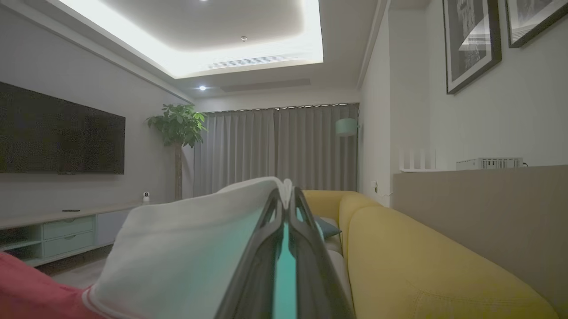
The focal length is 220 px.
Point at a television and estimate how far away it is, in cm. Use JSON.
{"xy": [62, 133], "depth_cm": 203.9}
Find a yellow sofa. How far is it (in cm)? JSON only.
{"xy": [421, 257], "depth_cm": 50.6}
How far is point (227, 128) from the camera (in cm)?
409.6
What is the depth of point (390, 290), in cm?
47.6
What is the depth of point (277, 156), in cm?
391.0
